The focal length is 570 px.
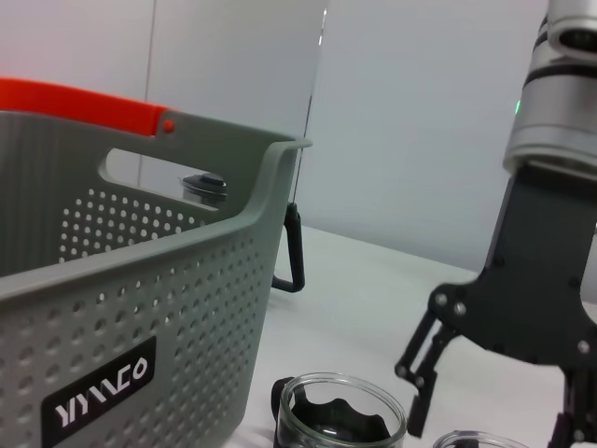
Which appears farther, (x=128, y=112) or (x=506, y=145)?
(x=506, y=145)

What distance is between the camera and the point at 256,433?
1.235 feet

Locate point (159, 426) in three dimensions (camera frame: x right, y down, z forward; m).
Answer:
(-0.061, 0.090, 0.260)

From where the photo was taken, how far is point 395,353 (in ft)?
1.716

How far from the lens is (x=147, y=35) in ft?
1.846

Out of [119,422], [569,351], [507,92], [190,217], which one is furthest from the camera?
[507,92]

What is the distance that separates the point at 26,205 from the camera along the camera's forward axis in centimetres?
44.1

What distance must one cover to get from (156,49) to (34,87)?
0.583ft

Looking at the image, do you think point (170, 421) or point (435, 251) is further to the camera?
point (435, 251)

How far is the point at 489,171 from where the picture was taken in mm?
845

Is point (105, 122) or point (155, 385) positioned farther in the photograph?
point (105, 122)

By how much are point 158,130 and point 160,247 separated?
215 millimetres

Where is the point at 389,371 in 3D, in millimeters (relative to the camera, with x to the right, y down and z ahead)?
(83, 123, 489)

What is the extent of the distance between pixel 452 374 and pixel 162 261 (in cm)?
35.2

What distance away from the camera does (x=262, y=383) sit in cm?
43.8

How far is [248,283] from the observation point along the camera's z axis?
1.028 feet

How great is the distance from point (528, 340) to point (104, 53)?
0.431m

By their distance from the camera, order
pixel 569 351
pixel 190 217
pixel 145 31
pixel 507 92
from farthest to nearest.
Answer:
1. pixel 507 92
2. pixel 145 31
3. pixel 190 217
4. pixel 569 351

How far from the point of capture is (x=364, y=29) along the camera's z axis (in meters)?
0.866

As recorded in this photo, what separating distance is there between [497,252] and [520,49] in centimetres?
63.6

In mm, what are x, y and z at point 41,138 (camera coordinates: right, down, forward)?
(-190, -67, 433)

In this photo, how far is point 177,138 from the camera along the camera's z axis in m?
0.403

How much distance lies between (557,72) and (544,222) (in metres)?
0.066
